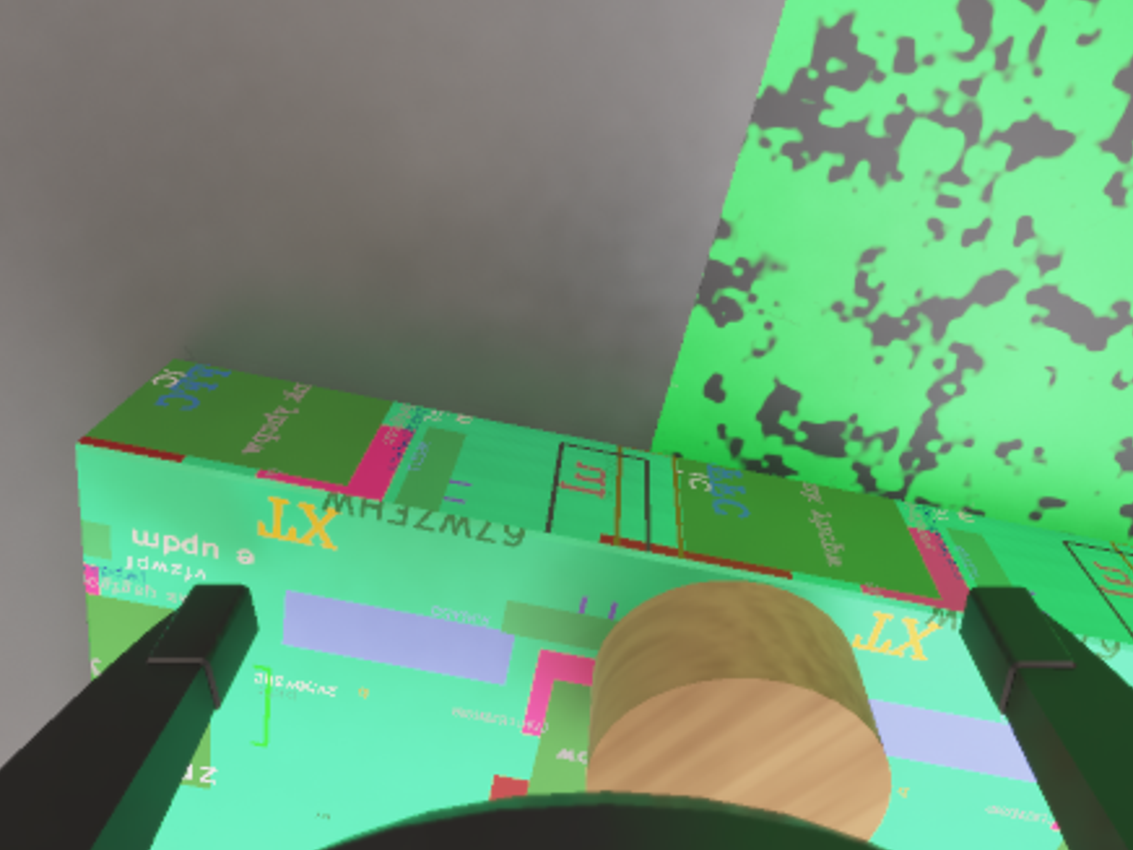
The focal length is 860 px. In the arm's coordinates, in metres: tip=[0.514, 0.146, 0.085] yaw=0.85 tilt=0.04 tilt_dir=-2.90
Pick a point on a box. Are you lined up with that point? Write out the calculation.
Box: at (544, 541)
Where the gripper would land: (608, 570)
Offset right in the picture ≈ -0.011 m
Offset up in the picture ≈ 0.005 m
Picture right, in the arm's axes = (cos(yaw), sin(yaw)) = (cos(0.85), sin(0.85)) = (0.660, 0.751)
Picture up, in the arm's axes = (-sin(yaw), cos(yaw)) = (-0.751, 0.660)
Move = offset right × picture right + offset up × picture up = -0.011 × (0.660, 0.751) + 0.005 × (-0.751, 0.660) = (-0.011, -0.005) m
Target = tip + move = (0.514, 0.146) + (-0.011, -0.005) = (0.503, 0.141) m
Length of the move = √((-0.011)² + (-0.005)²) = 0.012 m
Lined up (within 0.02 m)? 0.012 < 0.02, so yes
